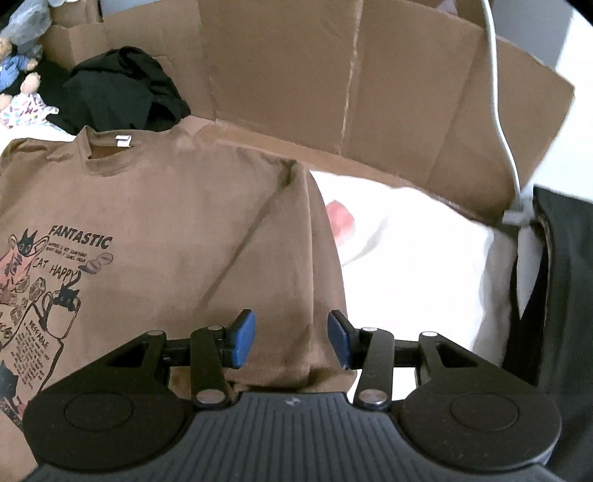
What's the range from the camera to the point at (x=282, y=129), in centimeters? 37.1 centimeters.
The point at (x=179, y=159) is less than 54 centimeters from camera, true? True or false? True.
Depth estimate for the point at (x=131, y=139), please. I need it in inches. 12.2 inches.
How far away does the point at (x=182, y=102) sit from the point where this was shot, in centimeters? 39.2 centimeters.
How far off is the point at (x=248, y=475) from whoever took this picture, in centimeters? 3.3 centimeters.
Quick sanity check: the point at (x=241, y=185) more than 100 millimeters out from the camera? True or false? True.
